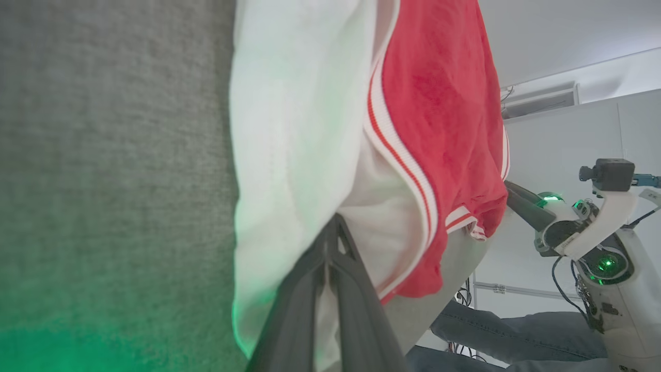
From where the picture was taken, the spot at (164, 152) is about 5.9cm away.
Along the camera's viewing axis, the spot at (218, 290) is 7.6cm out.
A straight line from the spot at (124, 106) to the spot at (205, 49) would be 2.3cm long.
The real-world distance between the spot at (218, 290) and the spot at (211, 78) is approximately 6.0cm.
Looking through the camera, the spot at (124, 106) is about 5.2cm away.
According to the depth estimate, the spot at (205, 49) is 6.2cm from the camera.
